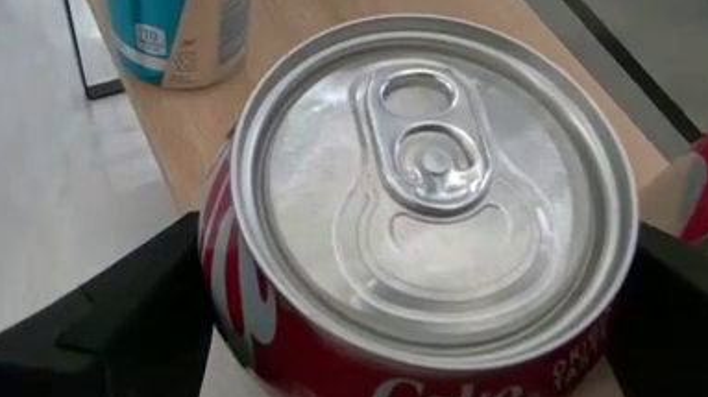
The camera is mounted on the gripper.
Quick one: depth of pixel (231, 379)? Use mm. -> about 334 millimetres
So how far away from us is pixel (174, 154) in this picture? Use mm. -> about 217 millimetres
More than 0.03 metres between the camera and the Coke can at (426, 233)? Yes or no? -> yes
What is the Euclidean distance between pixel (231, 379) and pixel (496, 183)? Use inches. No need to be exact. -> about 11 inches
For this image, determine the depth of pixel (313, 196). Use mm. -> about 81 millimetres
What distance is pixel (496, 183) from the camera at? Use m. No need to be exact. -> about 0.09 metres
